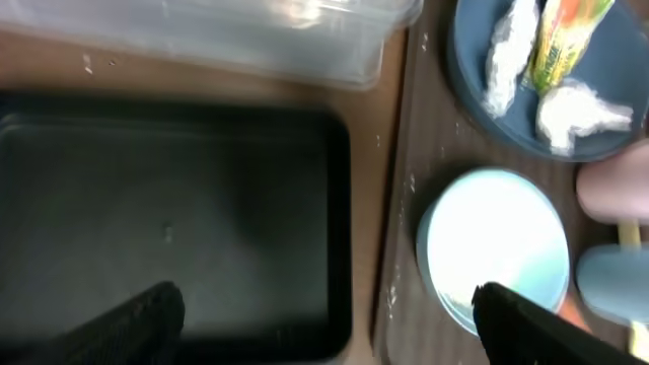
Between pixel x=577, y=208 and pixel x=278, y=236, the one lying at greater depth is pixel x=577, y=208.
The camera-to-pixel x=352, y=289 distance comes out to 27.0 centimeters.
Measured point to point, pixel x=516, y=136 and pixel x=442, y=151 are 6.1 centimeters apart.
